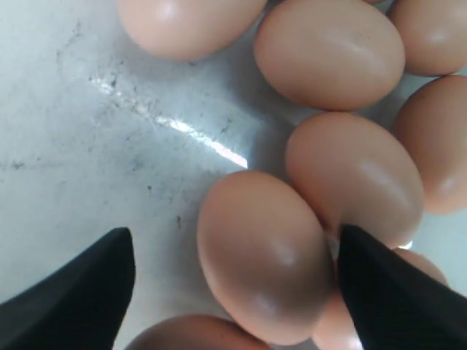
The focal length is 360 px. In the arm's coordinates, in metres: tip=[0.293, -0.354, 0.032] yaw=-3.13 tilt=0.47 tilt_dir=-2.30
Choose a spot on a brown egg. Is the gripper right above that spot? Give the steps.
Brown egg: at (265, 255)
Spot straight below the gripper: (237, 254)
Gap right in the image ≈ 0.003 m
Gap up in the image ≈ 0.004 m
Image right, in the arm's axes = (cos(yaw), sin(yaw)) = (cos(-3.13), sin(-3.13)) = (-1.000, -0.012)
Image up, in the arm's axes = (-sin(yaw), cos(yaw)) = (0.012, -1.000)
Move = gap right × image right + gap up × image up = 0.003 × (-1.000, -0.012) + 0.004 × (0.012, -1.000) = (-0.003, -0.004) m
New position = tip + move = (0.293, -0.354) + (-0.003, -0.004) = (0.290, -0.358) m
Distance to move = √((-0.003)² + (-0.004)²) = 0.005 m
Lined up (within 0.02 m)? 0.005 < 0.02, so yes
